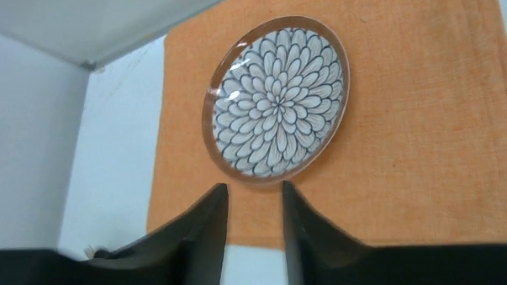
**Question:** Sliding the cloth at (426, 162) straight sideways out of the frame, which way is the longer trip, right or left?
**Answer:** Left.

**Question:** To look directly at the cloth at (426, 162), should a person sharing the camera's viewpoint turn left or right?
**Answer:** Right.

